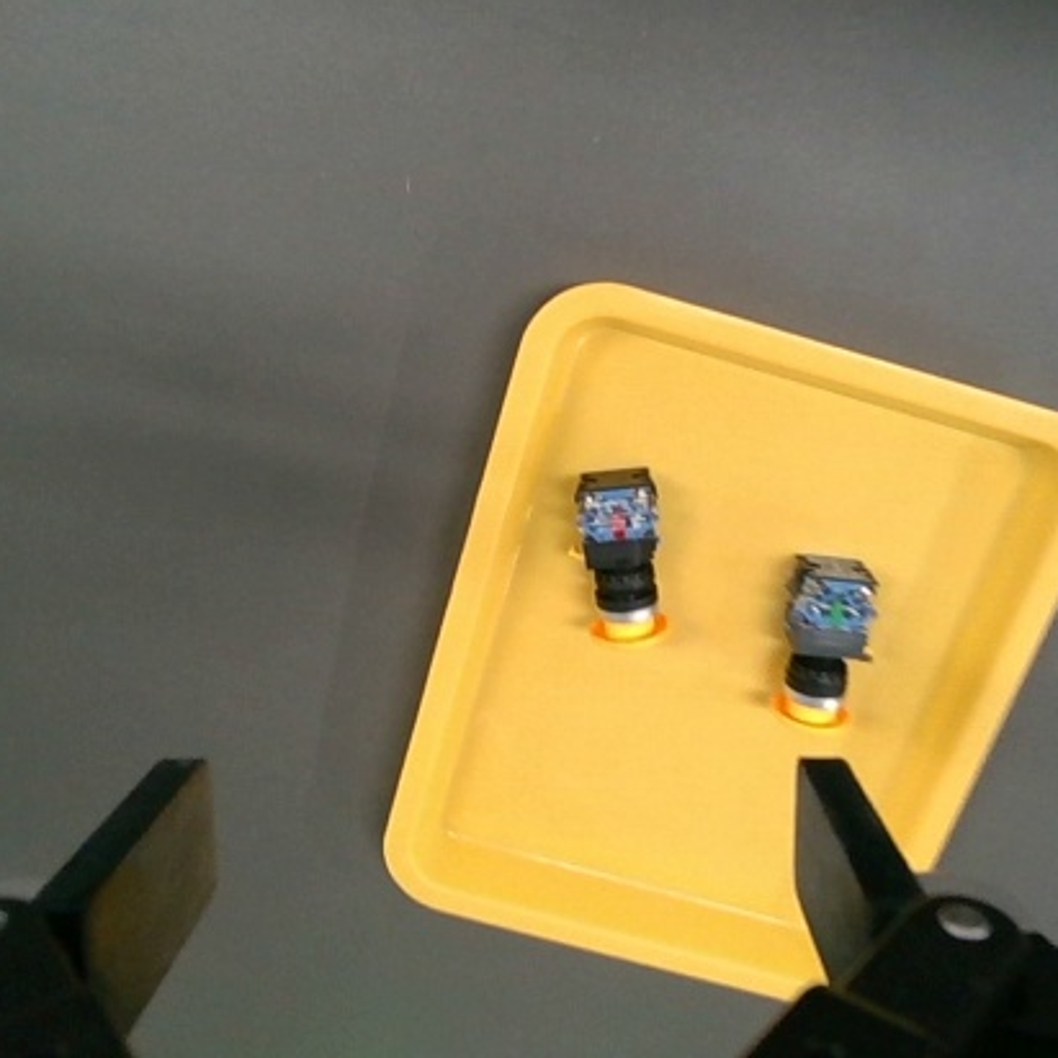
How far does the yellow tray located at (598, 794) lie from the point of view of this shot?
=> 52.1 cm.
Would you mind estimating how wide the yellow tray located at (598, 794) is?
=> 26.9 cm.
